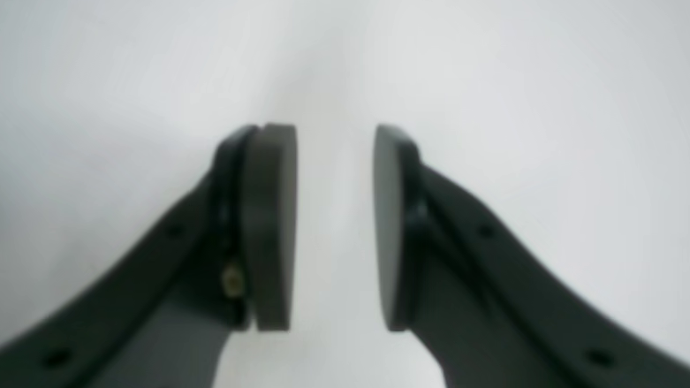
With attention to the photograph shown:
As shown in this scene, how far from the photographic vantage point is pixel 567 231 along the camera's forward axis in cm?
24.9

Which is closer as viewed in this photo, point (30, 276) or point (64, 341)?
point (64, 341)

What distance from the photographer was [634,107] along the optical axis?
265mm

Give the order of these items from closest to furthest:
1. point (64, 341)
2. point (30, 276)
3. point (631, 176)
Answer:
point (64, 341) < point (30, 276) < point (631, 176)

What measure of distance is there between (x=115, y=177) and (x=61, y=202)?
0.02 metres

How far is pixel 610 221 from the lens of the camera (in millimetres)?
255

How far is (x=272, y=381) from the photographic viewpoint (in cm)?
20.4

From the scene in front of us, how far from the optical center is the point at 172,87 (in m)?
0.22

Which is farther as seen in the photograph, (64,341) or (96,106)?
(96,106)

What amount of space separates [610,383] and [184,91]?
20.5cm

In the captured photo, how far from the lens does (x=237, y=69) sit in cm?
22.6

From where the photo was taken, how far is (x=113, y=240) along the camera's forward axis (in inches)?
7.83

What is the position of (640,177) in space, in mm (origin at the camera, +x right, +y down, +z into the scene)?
(157, -9, 262)

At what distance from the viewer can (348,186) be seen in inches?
8.92

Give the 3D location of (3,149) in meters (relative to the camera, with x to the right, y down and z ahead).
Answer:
(-0.141, -0.018, 0.195)

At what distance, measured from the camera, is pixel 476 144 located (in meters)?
0.25

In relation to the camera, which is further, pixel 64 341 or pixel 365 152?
pixel 365 152

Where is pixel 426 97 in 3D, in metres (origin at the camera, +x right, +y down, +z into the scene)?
(0.041, -0.049, 0.244)

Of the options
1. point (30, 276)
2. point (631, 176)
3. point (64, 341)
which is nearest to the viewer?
point (64, 341)

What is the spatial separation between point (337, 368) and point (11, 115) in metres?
0.17

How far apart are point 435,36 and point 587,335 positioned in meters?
0.21

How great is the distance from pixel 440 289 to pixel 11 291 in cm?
18.1
